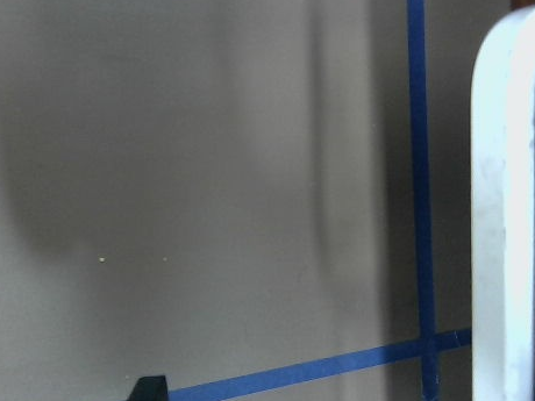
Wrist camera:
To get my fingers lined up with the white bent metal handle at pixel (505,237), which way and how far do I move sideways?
It's 41mm right.
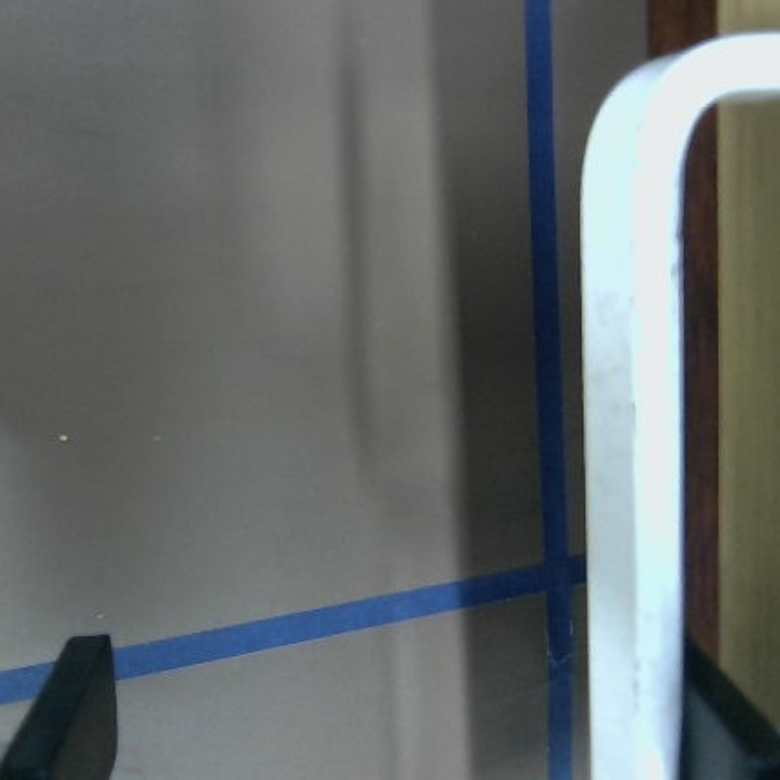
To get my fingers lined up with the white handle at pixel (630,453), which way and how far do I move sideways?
It's 36mm right.
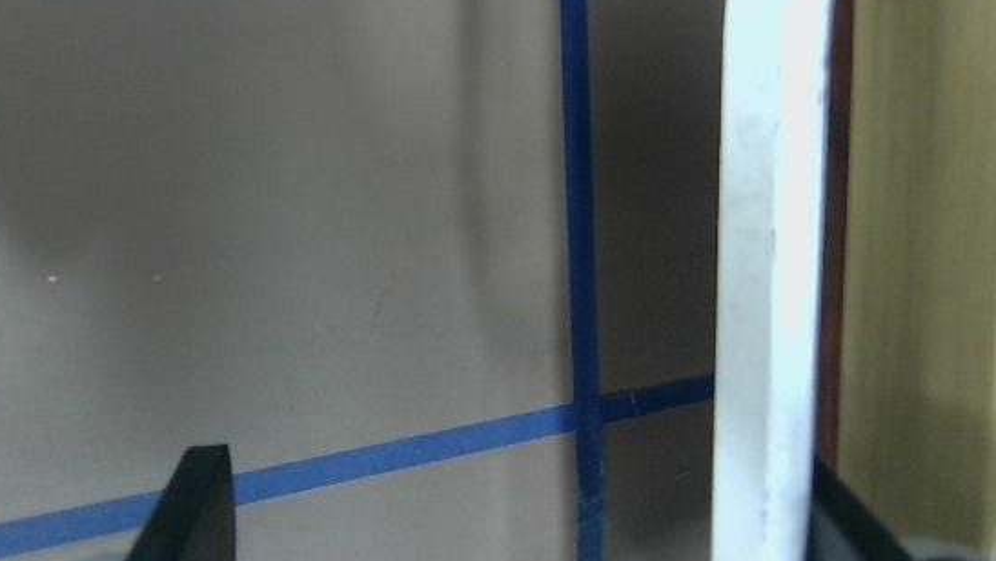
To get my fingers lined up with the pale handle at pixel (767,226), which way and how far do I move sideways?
It's 41mm right.
